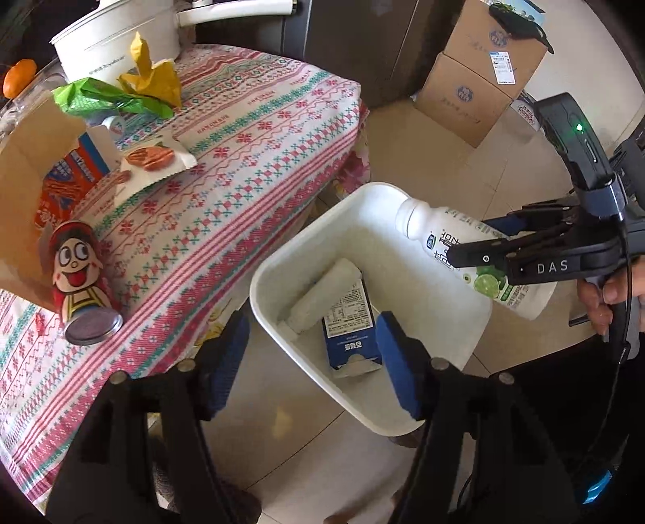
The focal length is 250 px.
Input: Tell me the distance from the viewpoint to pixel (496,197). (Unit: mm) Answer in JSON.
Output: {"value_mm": 704}
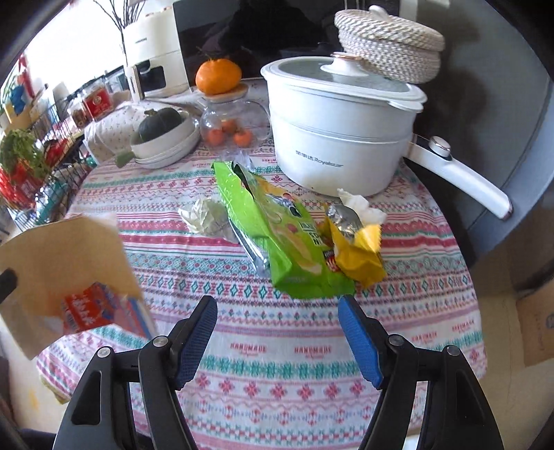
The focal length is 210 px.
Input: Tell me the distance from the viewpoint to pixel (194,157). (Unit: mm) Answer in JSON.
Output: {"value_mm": 392}
